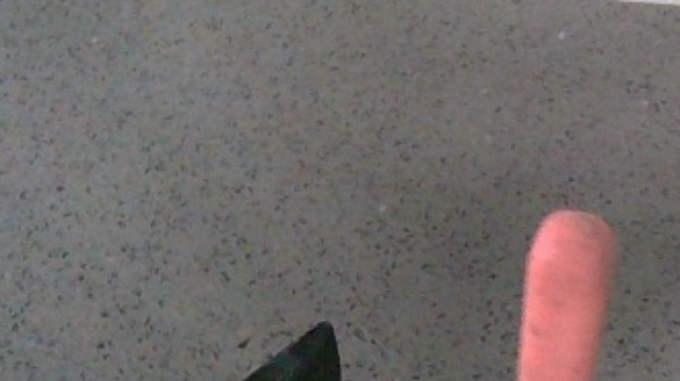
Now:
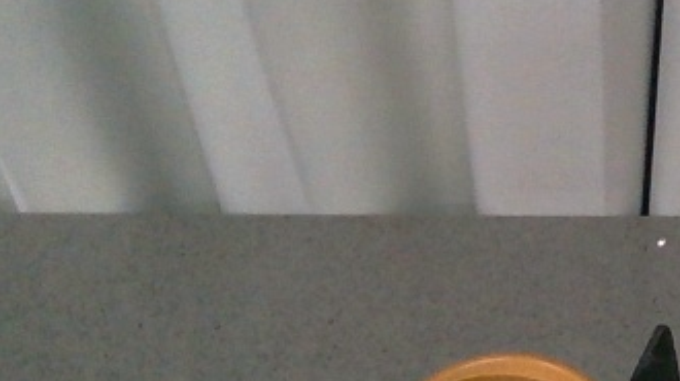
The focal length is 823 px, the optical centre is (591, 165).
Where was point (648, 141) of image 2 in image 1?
out of view
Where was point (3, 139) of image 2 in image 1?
out of view
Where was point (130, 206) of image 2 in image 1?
out of view
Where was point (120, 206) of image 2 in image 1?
out of view
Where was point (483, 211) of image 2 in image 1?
out of view
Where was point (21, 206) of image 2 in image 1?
out of view
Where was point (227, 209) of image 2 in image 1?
out of view
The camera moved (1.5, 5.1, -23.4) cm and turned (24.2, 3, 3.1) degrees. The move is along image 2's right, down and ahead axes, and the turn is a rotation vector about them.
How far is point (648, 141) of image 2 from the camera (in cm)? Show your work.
Match in image 1: out of view, so can't triangulate
Depth by eye ≈ 60.4 cm
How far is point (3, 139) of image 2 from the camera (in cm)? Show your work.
Match in image 1: out of view, so can't triangulate
Depth by eye ≈ 57.1 cm
